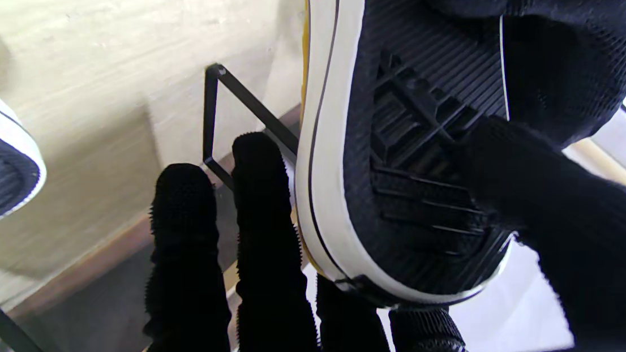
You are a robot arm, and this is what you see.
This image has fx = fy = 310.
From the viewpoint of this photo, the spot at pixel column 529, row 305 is 55 centimeters away.
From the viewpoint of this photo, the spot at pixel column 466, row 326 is 51 centimeters away.
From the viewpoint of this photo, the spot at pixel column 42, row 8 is 16 centimeters away.
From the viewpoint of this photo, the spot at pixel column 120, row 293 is 40 centimeters away.
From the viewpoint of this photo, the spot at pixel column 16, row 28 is 16 centimeters away.
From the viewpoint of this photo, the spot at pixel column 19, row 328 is 36 centimeters away.
